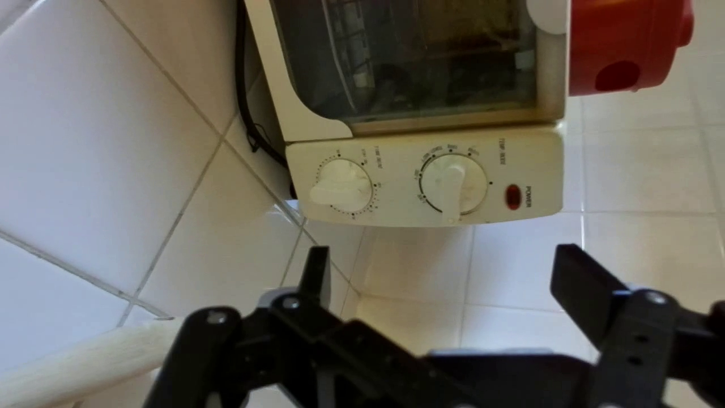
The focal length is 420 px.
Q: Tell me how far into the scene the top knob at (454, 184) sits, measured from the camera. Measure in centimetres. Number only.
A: 23.9
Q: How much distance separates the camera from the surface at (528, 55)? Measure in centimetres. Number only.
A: 22.0
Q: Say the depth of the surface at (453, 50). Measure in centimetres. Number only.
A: 23.5
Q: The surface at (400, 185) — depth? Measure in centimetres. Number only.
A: 26.5
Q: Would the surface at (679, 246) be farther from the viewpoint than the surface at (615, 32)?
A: yes
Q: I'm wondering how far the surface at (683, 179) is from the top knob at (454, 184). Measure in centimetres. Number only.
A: 32.1
